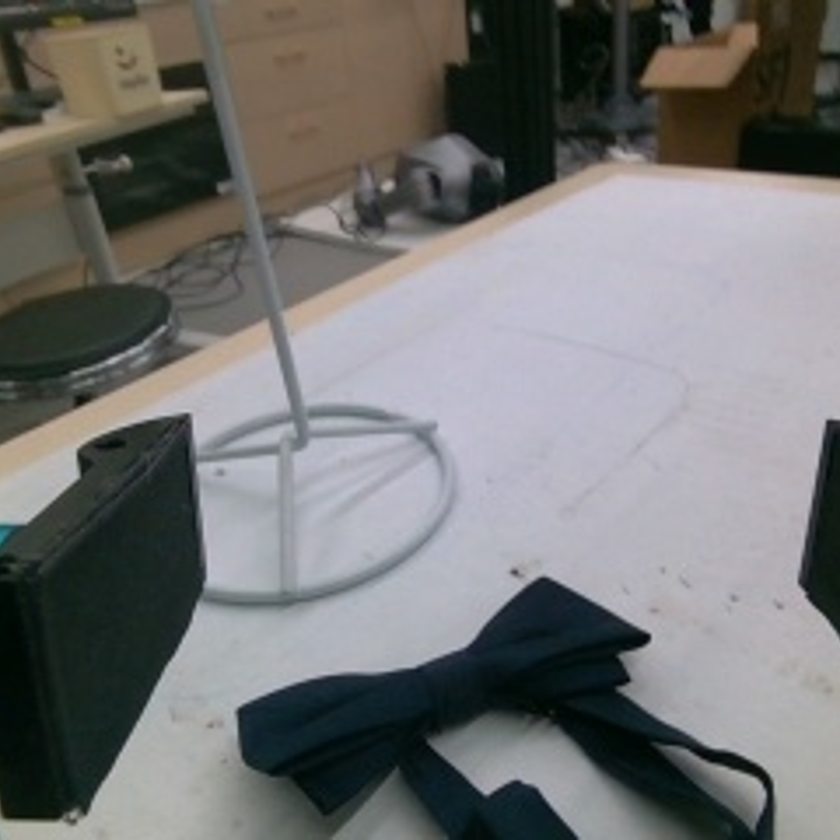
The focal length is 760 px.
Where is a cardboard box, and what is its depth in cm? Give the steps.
Pixel: (103, 68)
Endpoints: (60, 79), (152, 60)
Size in the image = √((152 − 60)² + (79 − 60)²) = 94 px
True size ≈ 17.4 cm
Distance from the camera = focal length × true size / size in the image = 760 × 17.4 / 94 = 140.7 cm
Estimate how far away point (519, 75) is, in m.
1.842
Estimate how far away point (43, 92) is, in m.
1.652
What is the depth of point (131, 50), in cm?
142.7
